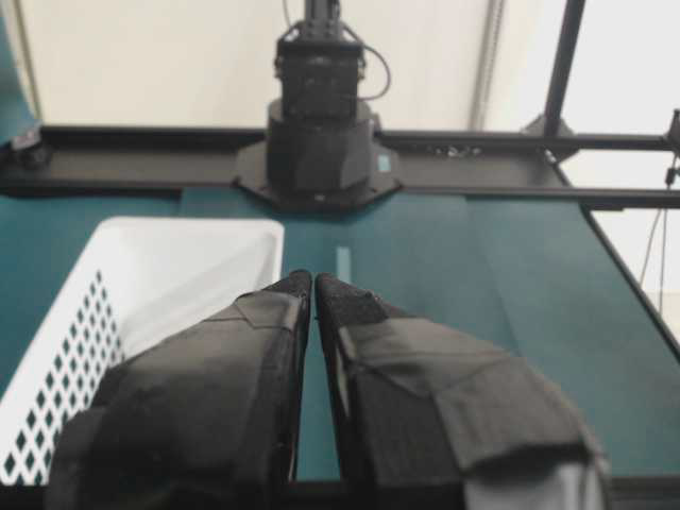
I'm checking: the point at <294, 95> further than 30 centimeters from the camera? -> Yep.
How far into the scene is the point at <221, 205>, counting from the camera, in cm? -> Roughly 75.4 centimeters.
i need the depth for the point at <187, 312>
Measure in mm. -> Roughly 544 millimeters.
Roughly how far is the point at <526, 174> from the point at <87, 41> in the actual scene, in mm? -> Roughly 964 millimeters.
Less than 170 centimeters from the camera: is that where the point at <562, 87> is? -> Yep.
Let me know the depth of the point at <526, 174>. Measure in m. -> Roughly 0.848 meters.
